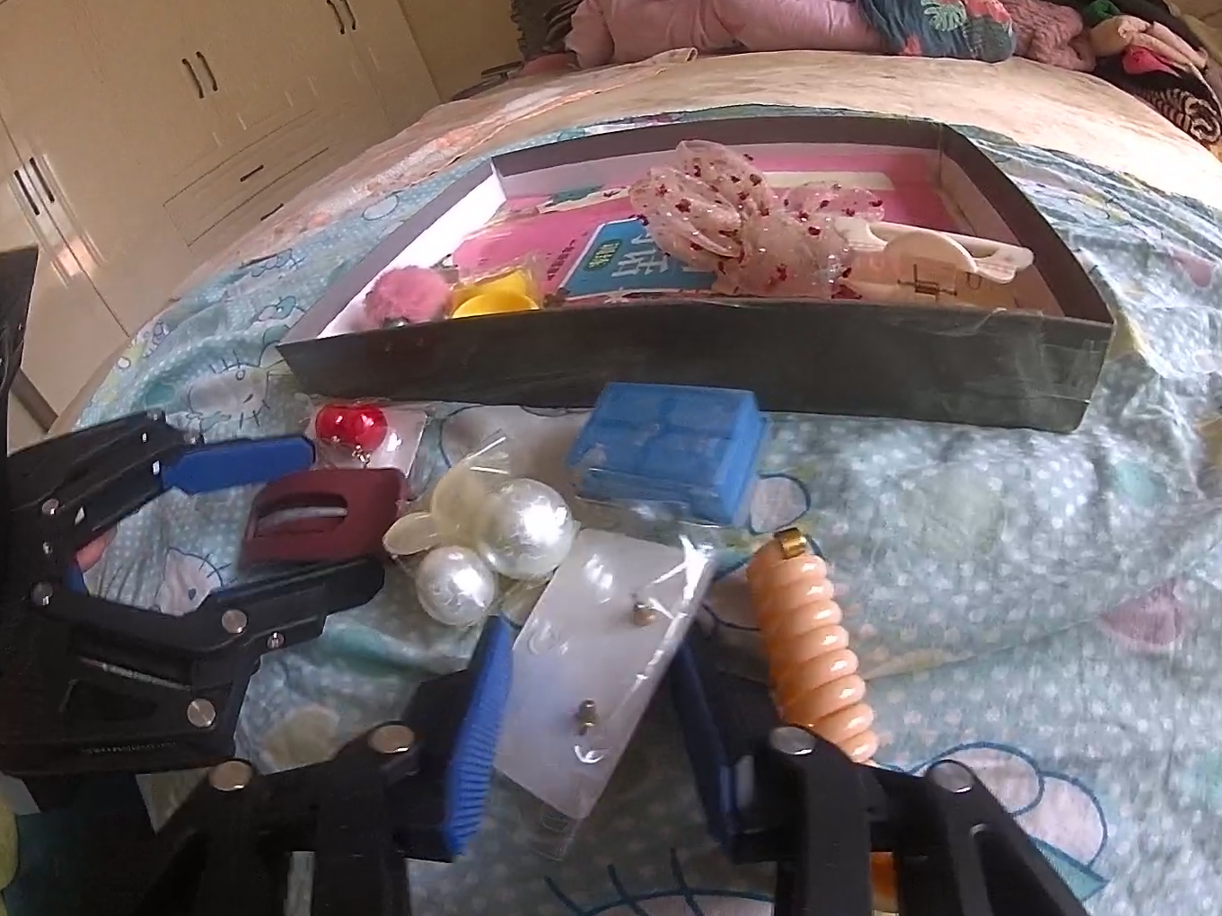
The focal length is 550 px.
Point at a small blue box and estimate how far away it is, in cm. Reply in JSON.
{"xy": [683, 448], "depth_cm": 12.1}
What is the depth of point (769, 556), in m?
0.105
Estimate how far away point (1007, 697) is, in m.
0.086
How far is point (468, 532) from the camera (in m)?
0.133
